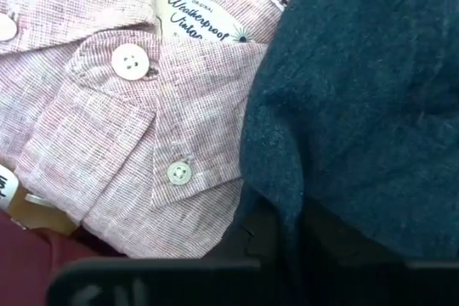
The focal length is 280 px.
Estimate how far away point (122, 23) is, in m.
0.098
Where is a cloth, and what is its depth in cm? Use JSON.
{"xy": [89, 131], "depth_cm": 10.1}
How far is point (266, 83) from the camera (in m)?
0.089
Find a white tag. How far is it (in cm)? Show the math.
Pixel: (194, 18)
Edges: (158, 15), (240, 23)
Apparent size = √((240 - 158)² + (23 - 15)²) = 82 px
Real size ≈ 3.1 cm
Depth = focal length · real size / apparent size = 280 · 3.1 / 82 = 10.6 cm
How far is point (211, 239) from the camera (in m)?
0.114
